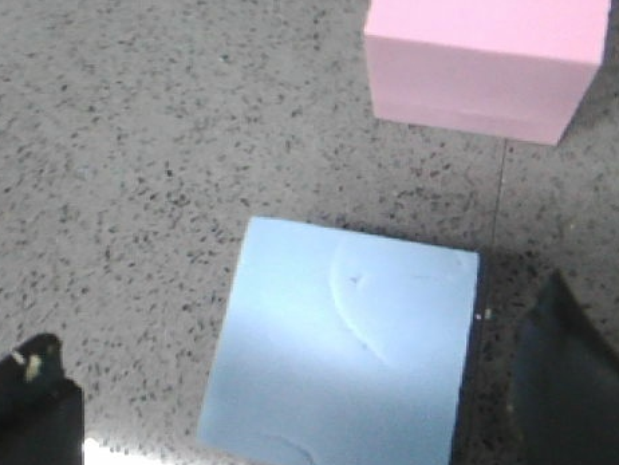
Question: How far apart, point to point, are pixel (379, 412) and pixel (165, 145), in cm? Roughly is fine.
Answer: 14 centimeters

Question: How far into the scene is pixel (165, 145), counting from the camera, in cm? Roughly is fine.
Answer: 25 centimeters

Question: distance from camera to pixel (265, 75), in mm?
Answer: 251 millimeters

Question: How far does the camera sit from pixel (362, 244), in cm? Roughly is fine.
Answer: 17 centimeters

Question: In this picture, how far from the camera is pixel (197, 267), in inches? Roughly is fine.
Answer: 9 inches

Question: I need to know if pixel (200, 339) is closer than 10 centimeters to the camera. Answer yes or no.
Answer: No

